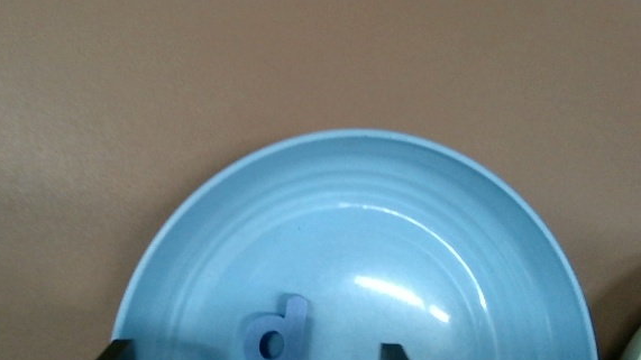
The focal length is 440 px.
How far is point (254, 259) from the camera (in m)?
0.19
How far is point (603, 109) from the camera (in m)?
0.22
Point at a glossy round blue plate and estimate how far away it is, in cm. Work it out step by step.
Position in the image: (506, 262)
Edge pixels: (124, 297), (583, 297)
Apparent span = 583 - 124 = 459 px
Physical span ~ 18.6 cm
Distance = focal length * physical span / apparent span = 440 * 18.6 / 459 = 17.8 cm
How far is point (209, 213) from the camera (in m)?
0.18
